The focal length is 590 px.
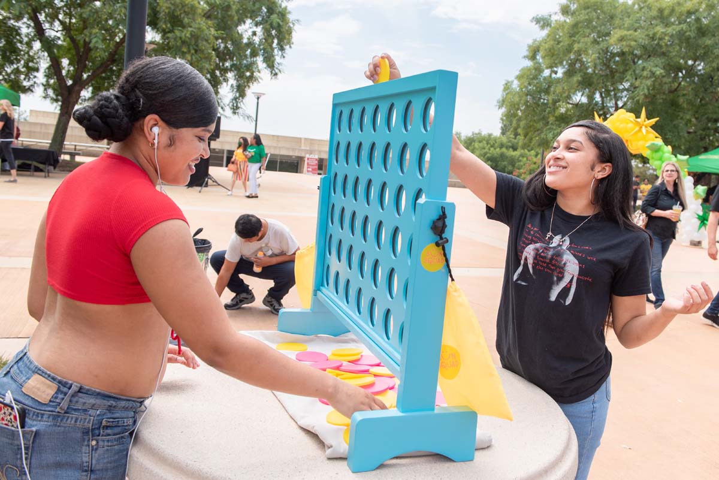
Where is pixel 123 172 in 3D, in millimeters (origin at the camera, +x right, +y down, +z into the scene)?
(-531, -152, 1313)

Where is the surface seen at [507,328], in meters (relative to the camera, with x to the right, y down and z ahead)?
(0.53, 0.32, 2.11)

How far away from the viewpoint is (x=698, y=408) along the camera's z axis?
3.97 m

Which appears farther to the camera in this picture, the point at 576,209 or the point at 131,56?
the point at 131,56

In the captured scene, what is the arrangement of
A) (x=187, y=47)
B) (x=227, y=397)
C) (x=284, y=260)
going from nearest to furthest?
(x=227, y=397), (x=284, y=260), (x=187, y=47)

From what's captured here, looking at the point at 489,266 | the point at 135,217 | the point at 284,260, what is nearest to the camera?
the point at 135,217

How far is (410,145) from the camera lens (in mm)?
1530

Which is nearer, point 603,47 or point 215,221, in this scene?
point 215,221

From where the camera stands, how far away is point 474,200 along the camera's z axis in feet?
71.8

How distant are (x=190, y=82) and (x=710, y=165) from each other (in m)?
20.1

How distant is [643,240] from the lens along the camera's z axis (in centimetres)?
188

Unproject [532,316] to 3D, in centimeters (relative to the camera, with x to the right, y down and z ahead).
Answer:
(58, 25, 194)

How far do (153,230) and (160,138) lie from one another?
0.87 feet

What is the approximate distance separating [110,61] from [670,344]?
50.6ft

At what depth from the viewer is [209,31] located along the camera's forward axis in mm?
14766

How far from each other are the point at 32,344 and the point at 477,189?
1.48 m

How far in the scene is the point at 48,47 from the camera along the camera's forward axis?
1529 cm

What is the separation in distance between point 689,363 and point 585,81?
22.0 m

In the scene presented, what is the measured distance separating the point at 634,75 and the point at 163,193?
24.8 metres

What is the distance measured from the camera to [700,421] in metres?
3.76

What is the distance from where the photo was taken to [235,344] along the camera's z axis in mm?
1302

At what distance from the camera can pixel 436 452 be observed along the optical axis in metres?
1.51

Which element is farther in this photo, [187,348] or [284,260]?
[284,260]
